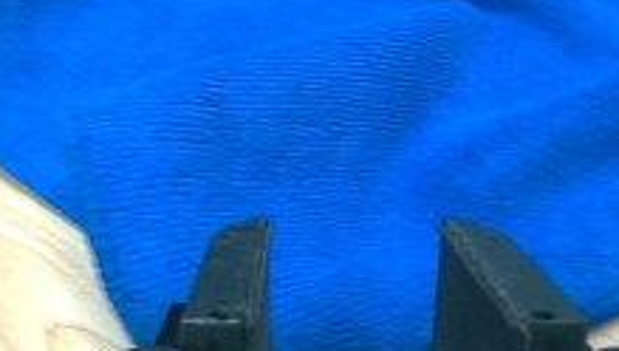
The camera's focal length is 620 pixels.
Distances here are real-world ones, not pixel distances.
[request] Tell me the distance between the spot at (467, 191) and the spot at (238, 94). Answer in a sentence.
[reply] They're about 72 mm apart.
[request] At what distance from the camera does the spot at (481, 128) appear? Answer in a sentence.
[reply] The spot at (481, 128) sits about 195 mm away.
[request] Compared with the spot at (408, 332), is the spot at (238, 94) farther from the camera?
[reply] Yes.
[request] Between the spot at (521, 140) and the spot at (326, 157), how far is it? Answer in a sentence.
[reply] The distance is about 61 mm.
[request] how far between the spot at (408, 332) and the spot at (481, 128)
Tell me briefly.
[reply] approx 77 mm
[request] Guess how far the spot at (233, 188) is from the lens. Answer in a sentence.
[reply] It's 170 mm away.
